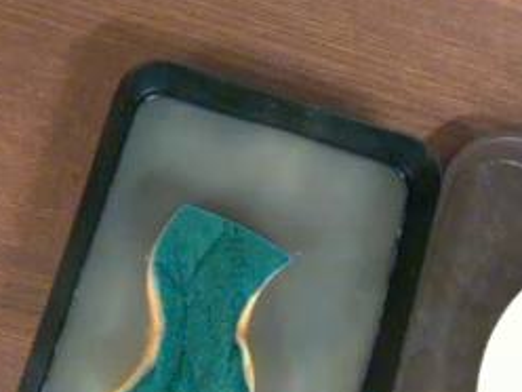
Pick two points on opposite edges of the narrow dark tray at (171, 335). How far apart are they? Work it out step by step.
Actual span ≈ 19.4 cm
Opposite edges: (46, 304), (389, 390)
Span in pixels = sqrt((389 - 46)^2 + (390 - 304)^2) = 354 px
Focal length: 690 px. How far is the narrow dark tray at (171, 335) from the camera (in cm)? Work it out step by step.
Depth = focal length * actual span / span in pixels = 690 * 19.4 / 354 = 37.8 cm
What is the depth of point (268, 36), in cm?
43.1
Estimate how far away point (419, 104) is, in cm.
43.5
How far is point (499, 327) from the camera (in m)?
0.408
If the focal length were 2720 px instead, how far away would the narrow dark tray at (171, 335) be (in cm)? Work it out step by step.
Depth = focal length * actual span / span in pixels = 2720 * 19.4 / 354 = 149.1 cm
